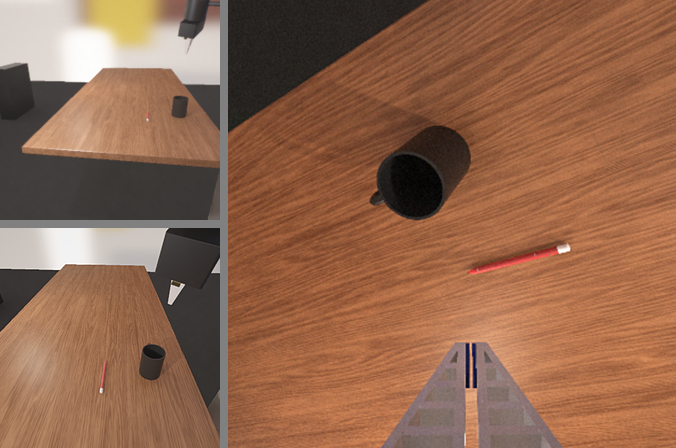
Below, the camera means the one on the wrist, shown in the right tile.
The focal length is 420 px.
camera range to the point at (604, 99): 393 mm.
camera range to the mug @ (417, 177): 474 mm.
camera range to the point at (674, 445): 568 mm.
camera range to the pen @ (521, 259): 493 mm.
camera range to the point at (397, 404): 705 mm.
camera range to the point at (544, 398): 600 mm.
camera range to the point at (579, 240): 468 mm.
